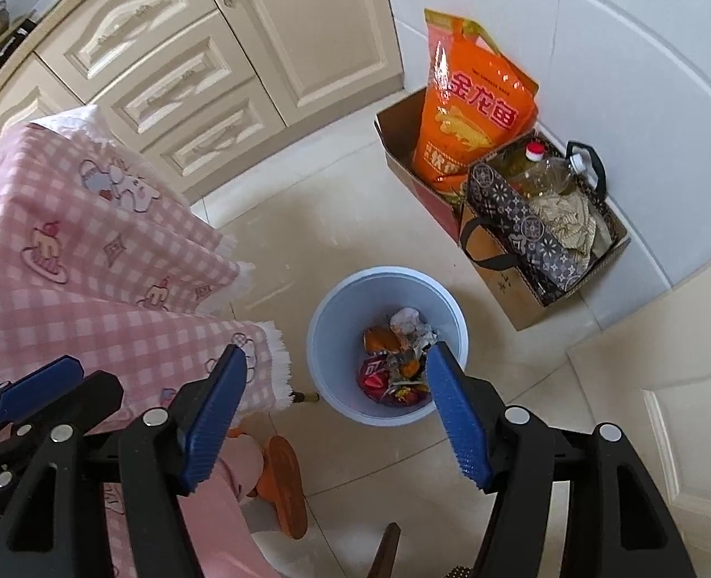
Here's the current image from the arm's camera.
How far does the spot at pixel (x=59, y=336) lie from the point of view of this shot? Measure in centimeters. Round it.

Maybe 17 centimeters.

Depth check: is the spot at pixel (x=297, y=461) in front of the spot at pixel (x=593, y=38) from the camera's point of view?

No

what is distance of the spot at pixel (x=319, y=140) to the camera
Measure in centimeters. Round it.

I'd estimate 101 centimeters.

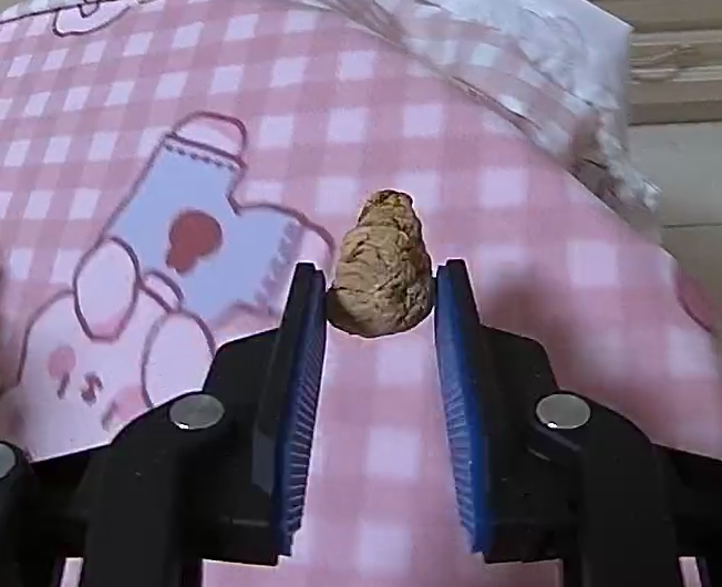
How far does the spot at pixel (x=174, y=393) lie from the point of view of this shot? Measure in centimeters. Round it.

Maybe 19 centimeters.

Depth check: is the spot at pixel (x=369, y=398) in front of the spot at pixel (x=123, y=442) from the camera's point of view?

No

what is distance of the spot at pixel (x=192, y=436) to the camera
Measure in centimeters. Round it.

I'd estimate 8 centimeters.

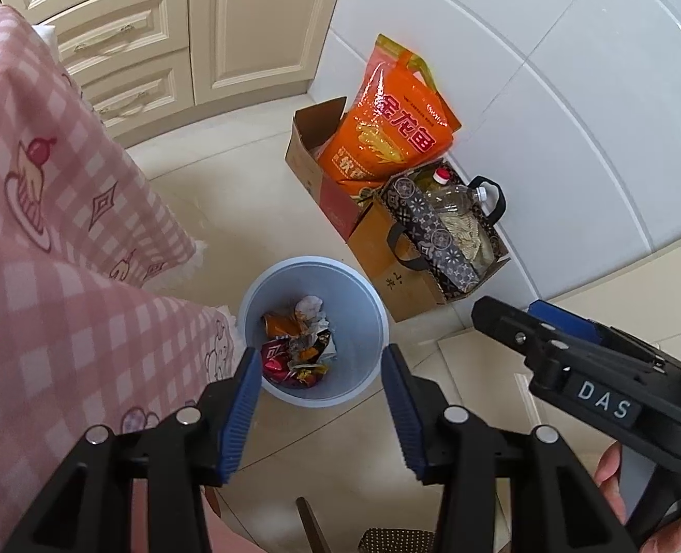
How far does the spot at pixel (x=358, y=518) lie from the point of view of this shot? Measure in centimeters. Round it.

Maybe 65 centimeters.

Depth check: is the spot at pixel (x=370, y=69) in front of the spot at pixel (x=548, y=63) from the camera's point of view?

No

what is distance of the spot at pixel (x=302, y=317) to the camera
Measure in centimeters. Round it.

I'd estimate 66 centimeters.

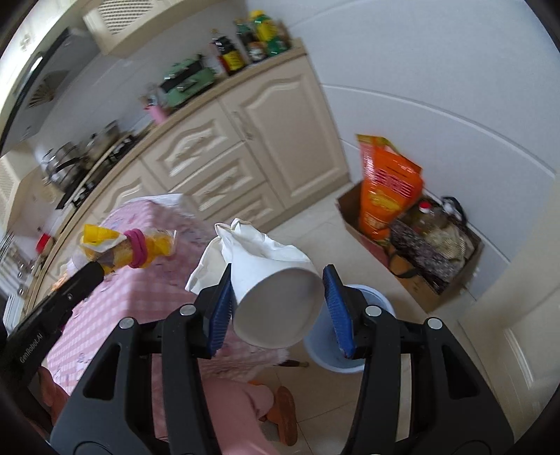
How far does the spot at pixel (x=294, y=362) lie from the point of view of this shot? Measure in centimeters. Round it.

Maybe 61 centimeters.

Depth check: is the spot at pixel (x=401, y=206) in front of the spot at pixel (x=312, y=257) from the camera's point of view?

Yes

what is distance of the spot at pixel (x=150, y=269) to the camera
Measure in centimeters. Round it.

I'd estimate 25 centimeters.

